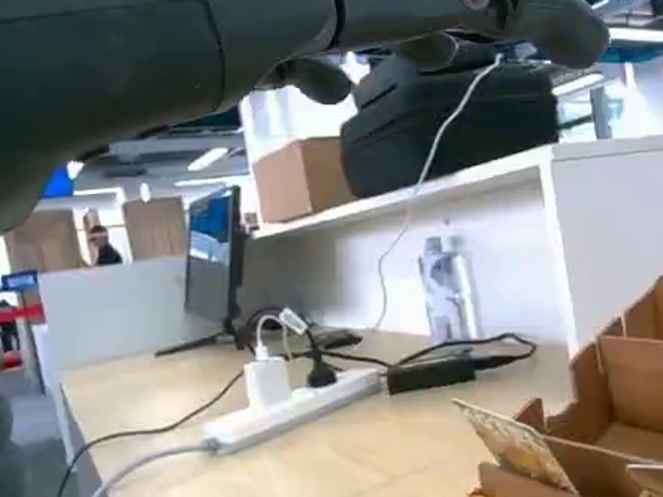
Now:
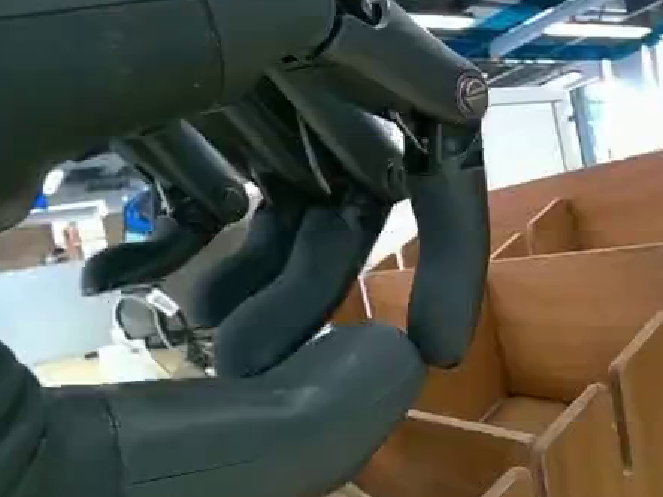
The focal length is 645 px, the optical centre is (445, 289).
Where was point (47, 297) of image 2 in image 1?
[115, 295]
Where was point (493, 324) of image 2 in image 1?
out of view
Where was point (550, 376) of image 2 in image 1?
out of view
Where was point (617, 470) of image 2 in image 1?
out of view
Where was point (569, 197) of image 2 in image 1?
out of view
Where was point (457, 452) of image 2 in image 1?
out of view
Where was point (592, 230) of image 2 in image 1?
out of view
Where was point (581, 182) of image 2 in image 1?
out of view
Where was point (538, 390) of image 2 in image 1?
out of view
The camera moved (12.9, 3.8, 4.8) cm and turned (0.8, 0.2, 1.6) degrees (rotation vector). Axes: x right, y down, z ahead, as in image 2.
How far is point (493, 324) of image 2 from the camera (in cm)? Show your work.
Match in image 1: out of view, so can't triangulate
Estimated depth ~ 24.1 cm
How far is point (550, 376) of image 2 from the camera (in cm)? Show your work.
Match in image 1: out of view, so can't triangulate
Estimated depth ~ 22.4 cm
